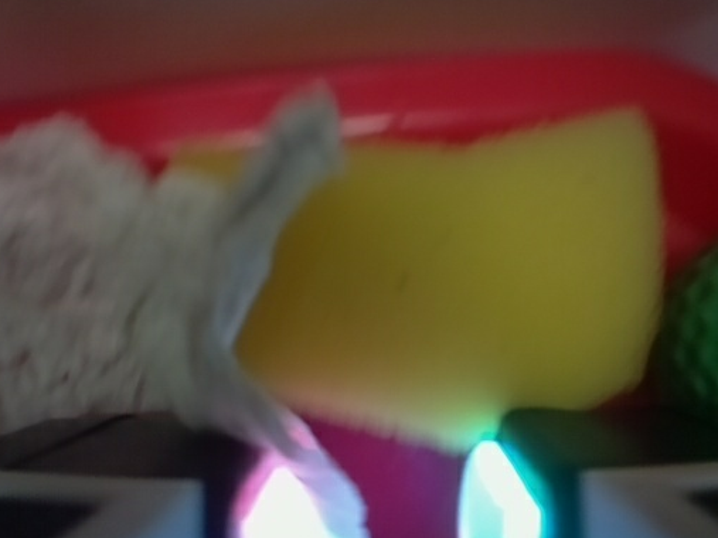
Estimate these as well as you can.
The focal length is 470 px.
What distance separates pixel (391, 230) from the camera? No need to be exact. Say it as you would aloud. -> Sixty-five millimetres
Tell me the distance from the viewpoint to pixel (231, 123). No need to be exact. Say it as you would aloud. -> Sixty-six millimetres
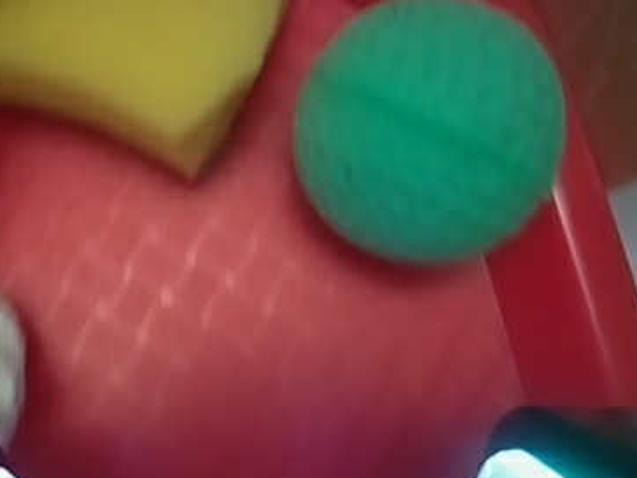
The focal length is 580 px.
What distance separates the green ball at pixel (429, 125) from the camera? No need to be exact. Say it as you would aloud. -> Eighty-seven millimetres
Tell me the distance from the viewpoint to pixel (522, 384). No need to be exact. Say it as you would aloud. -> One hundred thirteen millimetres
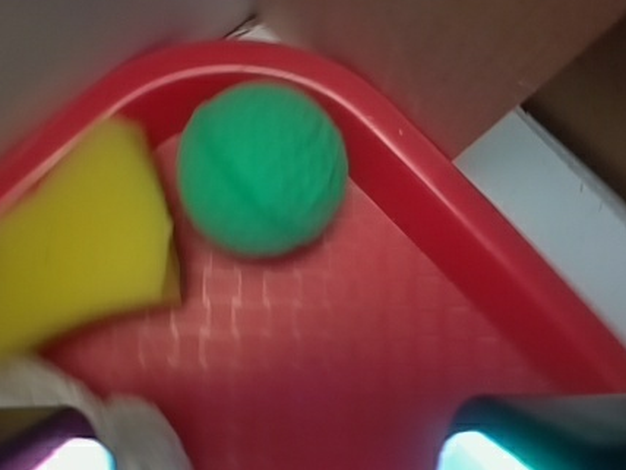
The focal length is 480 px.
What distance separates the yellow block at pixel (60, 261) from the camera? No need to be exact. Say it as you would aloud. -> One hundred eleven millimetres
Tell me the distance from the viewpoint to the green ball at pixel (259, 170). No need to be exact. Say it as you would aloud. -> One hundred twelve millimetres
